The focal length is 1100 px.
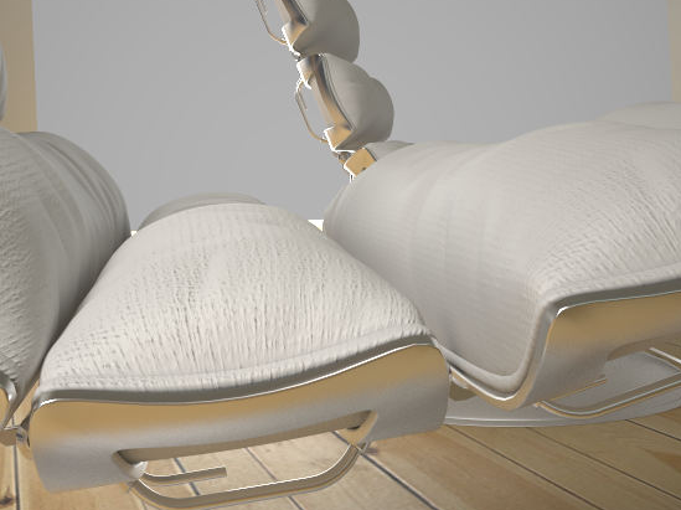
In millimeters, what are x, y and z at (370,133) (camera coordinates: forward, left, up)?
(1704, -46, 189)

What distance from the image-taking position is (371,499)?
122 cm

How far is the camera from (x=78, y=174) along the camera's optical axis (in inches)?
23.8

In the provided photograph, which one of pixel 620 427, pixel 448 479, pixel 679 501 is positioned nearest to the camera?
pixel 679 501

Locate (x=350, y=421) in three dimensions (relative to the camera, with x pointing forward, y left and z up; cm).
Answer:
(36, 0, -5)

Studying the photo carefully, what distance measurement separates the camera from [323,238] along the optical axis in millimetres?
399

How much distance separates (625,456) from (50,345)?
3.64 ft

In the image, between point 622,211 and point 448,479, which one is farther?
point 448,479

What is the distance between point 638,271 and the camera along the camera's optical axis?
0.34 metres

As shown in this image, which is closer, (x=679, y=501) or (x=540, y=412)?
(x=679, y=501)

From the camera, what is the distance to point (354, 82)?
1522mm

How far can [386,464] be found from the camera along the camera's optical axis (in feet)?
4.45

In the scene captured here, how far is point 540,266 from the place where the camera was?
1.15ft

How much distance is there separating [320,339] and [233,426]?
4cm

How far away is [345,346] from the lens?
331 millimetres

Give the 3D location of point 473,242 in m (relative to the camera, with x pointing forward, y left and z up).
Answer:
(0.43, -0.05, 0.01)

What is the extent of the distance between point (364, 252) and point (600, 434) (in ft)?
2.85

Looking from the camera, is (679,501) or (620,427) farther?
(620,427)

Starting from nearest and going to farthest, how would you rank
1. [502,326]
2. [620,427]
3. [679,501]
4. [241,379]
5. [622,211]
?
[241,379]
[622,211]
[502,326]
[679,501]
[620,427]

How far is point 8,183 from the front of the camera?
37cm

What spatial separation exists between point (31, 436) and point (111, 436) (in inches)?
0.9

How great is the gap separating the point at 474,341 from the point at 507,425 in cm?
111

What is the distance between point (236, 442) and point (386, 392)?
5 centimetres
